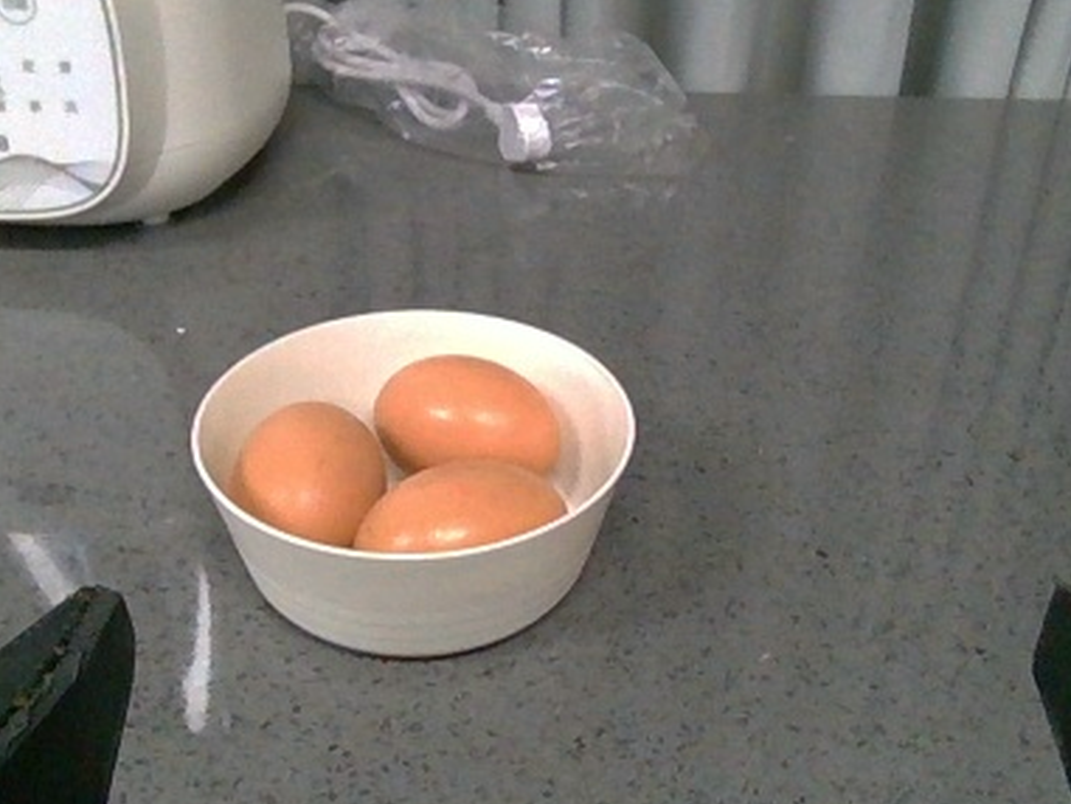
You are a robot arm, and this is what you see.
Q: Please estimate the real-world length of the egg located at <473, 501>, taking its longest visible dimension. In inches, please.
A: 2.0 in
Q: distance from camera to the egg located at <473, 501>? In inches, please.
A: 11.0 in
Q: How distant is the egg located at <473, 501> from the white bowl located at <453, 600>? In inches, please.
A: 1.0 in
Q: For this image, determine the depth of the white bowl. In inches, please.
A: 10.6 in
